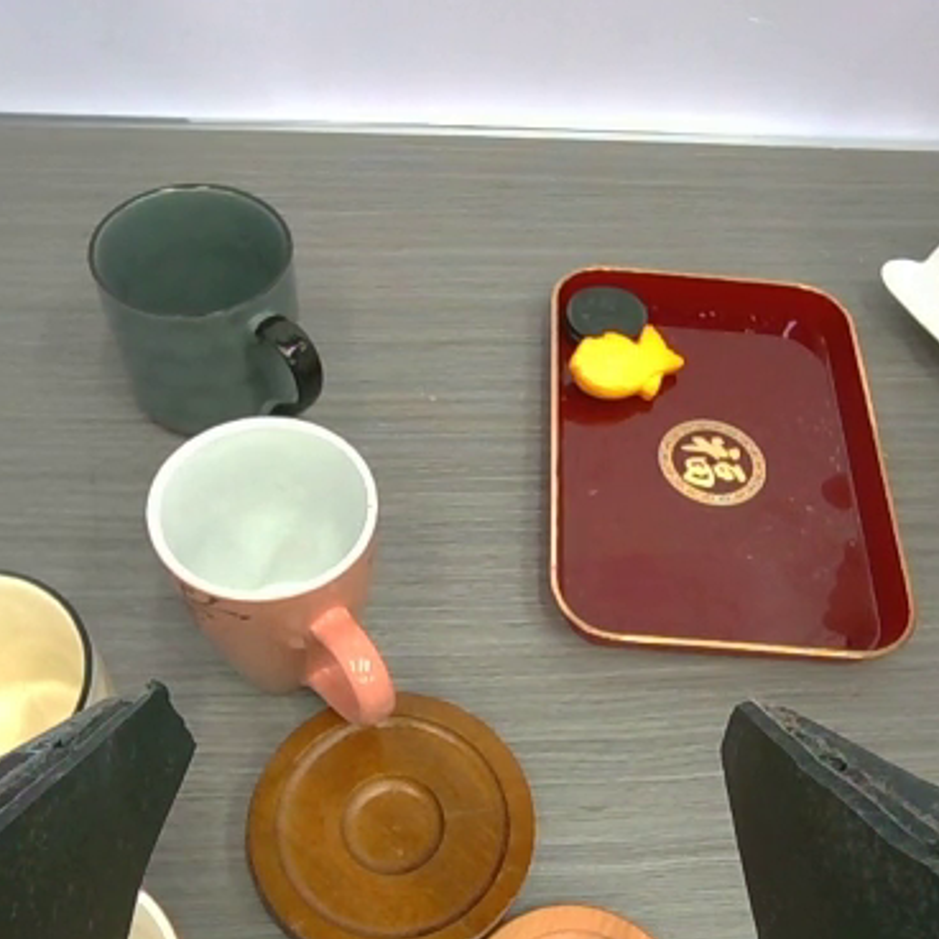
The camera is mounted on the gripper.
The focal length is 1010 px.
Once the photo is flipped top to bottom, which side of the frame holds the dark mug at (195, 256), right or left?
A. left
B. right
Answer: A
A crop window starts centred on the image; to bring it closer to the dark red tray at (779, 560), should it slide right or left?
A. right
B. left
Answer: A
If a horizontal line swept up the image from its bottom edge, which would it touch first, the pink mug at (261, 509) or the dark mug at (195, 256)?
A. the dark mug
B. the pink mug
Answer: B
